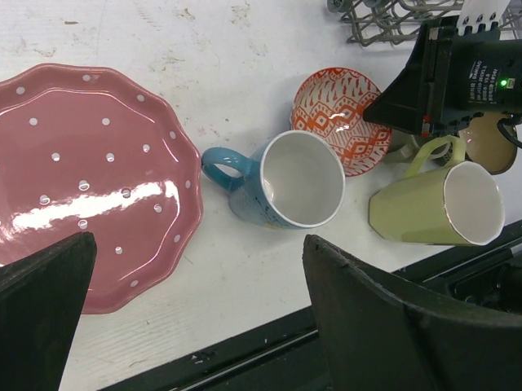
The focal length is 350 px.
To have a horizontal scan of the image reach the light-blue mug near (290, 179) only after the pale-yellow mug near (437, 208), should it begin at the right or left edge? right
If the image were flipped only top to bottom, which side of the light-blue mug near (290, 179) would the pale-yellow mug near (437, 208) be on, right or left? right
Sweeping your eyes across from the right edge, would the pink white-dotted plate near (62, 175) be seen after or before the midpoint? after
